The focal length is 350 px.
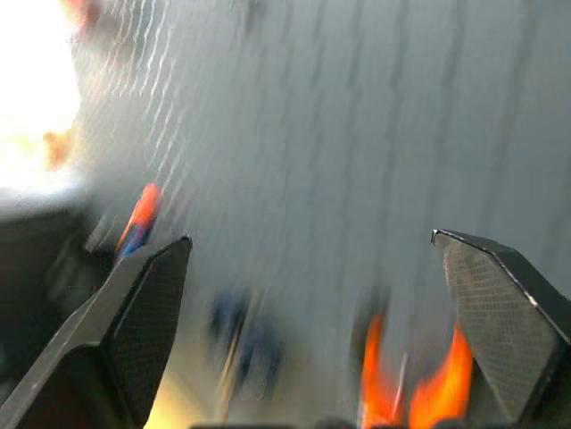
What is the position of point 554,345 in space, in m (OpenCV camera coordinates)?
(0.048, 0.023, 0.061)

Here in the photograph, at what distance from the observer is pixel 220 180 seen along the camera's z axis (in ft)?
0.904

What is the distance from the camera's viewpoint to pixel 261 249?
0.845ft

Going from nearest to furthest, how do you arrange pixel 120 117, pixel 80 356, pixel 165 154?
1. pixel 80 356
2. pixel 165 154
3. pixel 120 117

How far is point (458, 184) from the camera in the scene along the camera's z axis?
0.499 feet

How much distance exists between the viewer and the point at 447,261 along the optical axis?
99 millimetres

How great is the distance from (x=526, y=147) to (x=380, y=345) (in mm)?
126

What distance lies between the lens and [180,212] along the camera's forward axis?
334 millimetres

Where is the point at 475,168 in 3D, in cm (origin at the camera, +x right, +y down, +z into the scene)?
(8.1, -1.9, 14.6)

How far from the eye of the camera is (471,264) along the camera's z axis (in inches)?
3.38

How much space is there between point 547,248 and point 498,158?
3.9 centimetres

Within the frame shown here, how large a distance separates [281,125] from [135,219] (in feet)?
0.710

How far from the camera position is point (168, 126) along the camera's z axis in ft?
1.032

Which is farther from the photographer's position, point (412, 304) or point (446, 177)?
point (412, 304)

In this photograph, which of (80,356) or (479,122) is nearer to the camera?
(80,356)

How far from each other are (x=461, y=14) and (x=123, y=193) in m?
0.386

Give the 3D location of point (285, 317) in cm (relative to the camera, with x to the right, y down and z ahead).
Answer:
(0.2, 7.5, 25.6)

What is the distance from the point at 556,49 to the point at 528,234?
6.7 centimetres

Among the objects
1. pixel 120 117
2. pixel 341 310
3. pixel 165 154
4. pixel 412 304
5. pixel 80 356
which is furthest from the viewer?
pixel 120 117

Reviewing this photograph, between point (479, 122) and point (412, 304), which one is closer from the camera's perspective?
point (479, 122)

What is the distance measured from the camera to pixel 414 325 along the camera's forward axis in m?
0.182

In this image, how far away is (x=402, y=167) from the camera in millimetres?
168
